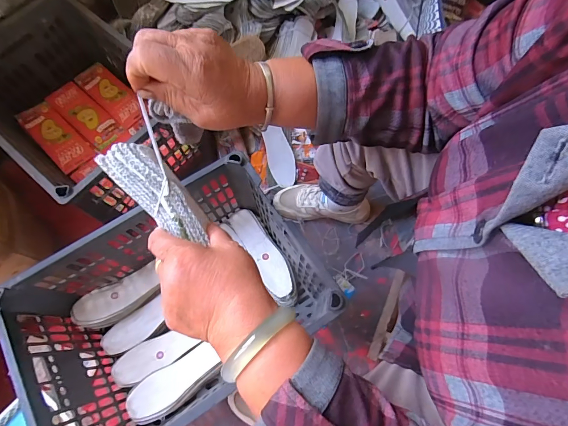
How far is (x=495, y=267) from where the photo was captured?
0.22 metres

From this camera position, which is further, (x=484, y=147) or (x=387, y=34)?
(x=387, y=34)

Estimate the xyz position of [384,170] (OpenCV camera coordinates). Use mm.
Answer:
(146, -61, 464)

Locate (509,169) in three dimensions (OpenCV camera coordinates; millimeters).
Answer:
(152, -29, 216)

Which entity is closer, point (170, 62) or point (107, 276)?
point (170, 62)

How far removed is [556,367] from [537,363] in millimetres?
10

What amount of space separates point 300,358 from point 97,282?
2.064ft

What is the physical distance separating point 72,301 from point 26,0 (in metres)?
0.77

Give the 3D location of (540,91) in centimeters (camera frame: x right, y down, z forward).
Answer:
(16.5, -7.8, 20.7)

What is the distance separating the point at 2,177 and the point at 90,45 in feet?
1.48

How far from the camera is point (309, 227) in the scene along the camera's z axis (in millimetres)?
837

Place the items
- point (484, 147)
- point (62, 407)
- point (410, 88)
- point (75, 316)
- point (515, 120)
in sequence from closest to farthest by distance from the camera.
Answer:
point (515, 120) → point (484, 147) → point (410, 88) → point (62, 407) → point (75, 316)

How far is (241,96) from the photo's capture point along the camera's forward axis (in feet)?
0.88

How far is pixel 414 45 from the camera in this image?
1.021ft

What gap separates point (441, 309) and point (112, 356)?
28.07 inches

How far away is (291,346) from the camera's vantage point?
0.24 m

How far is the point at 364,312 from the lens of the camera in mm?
762

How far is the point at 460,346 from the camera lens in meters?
0.23

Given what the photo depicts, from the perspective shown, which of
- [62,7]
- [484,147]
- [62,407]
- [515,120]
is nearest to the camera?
[515,120]

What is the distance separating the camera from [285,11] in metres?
0.80

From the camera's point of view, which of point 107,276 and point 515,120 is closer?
point 515,120

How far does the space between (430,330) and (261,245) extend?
53.8cm

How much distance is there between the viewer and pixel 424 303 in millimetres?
276
